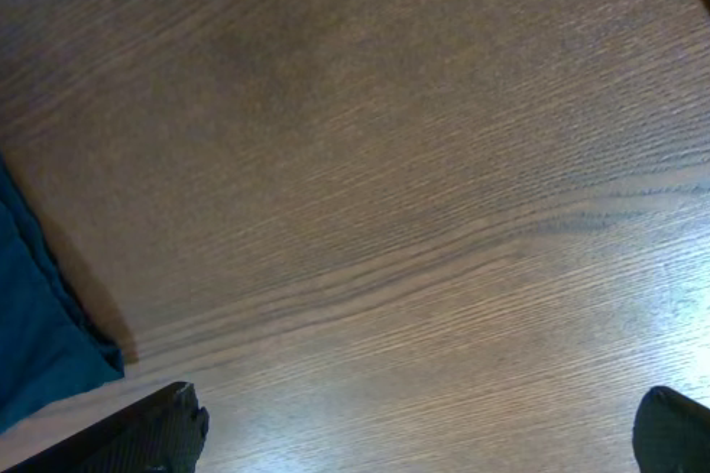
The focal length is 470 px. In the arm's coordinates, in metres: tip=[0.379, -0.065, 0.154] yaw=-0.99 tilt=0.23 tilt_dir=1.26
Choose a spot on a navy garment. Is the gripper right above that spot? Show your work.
Navy garment: pixel (18, 326)
Spot straight below the gripper: (464, 227)
Gap right in the picture ≈ -0.300 m
Gap up in the picture ≈ -0.080 m
Picture right, in the arm's axes = (cos(yaw), sin(yaw)) = (cos(-0.99), sin(-0.99)) = (0.549, -0.836)
Picture up, in the arm's axes = (-sin(yaw), cos(yaw)) = (0.836, 0.549)
Move = gap right × picture right + gap up × picture up = -0.300 × (0.549, -0.836) + (-0.080) × (0.836, 0.549) = (-0.232, 0.207) m
Goal = tip + move = (0.379, -0.065) + (-0.232, 0.207) = (0.147, 0.142) m
Length of the move = √((-0.232)² + 0.207²) = 0.311 m
Lined up (within 0.02 m)? 0.311 ≥ 0.02, so no
